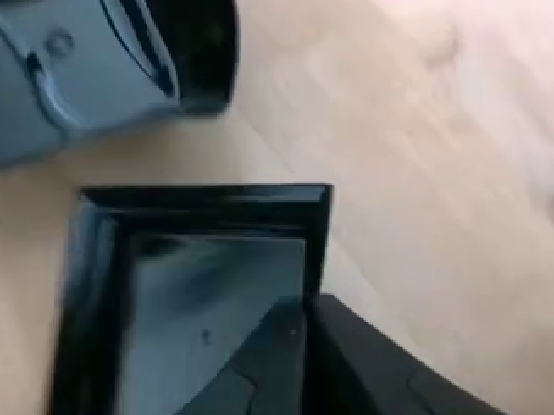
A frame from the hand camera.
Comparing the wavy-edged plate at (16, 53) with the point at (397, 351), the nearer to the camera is the point at (397, 351).
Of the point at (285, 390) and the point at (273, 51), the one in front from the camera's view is the point at (285, 390).
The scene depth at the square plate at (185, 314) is 13.0 centimeters.
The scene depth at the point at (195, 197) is 13.0 centimeters.
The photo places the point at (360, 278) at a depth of 13.5 centimeters.
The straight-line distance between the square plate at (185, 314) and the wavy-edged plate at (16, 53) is 8.3 centimeters.
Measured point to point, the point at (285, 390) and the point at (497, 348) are 8.4 centimeters apart.
